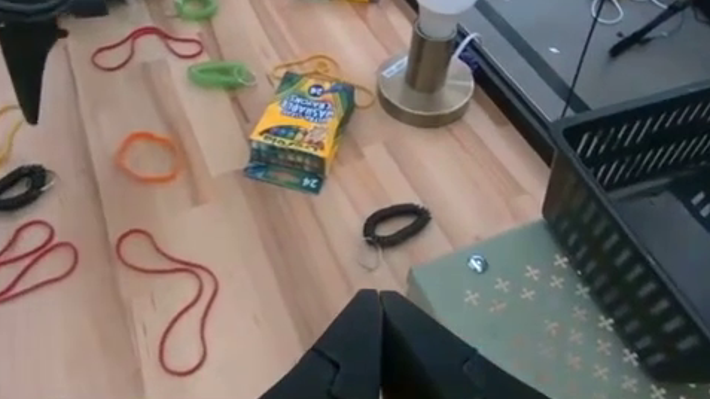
Operator: Give the depth of the spot at pixel (669, 93) relative to the camera. Roughly is fine.
Robot: 21 cm
Operator: Could you check if the spot at pixel (124, 314) is closer to the camera than 50 cm? Reply YES or NO.
Robot: YES
Operator: Is the spot at pixel (426, 286) or is the spot at pixel (453, 192) the farther one from the camera?
Robot: the spot at pixel (453, 192)
Operator: please estimate depth for the spot at pixel (414, 100)
Roughly is fine.
Robot: 48 cm
Operator: For my depth test, please say which of the spot at pixel (350, 154) and the spot at pixel (229, 383) is the farther object.
Robot: the spot at pixel (350, 154)
Operator: Using depth, how far is the spot at pixel (229, 383) from the spot at pixel (669, 93)? Roughly is fine.
Robot: 30 cm
